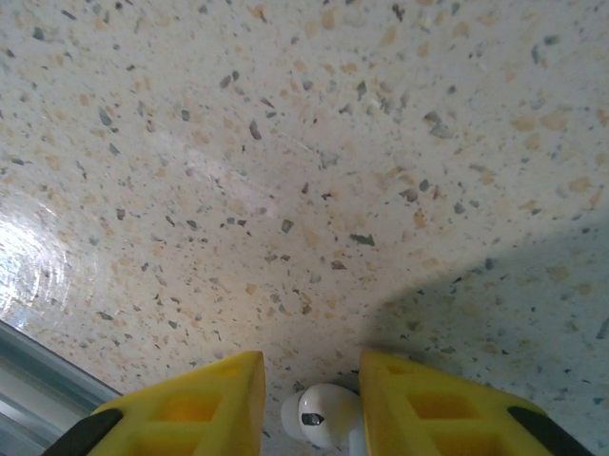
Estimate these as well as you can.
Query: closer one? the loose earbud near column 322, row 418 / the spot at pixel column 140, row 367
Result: the loose earbud near column 322, row 418
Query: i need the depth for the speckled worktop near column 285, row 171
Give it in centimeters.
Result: about 8.3 centimeters
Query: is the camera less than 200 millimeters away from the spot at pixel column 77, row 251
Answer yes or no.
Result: yes
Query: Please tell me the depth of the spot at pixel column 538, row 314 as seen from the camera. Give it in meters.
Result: about 0.080 meters
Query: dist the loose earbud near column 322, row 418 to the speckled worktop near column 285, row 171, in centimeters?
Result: about 6.3 centimeters
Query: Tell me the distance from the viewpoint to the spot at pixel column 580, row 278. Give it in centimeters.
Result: about 7.5 centimeters
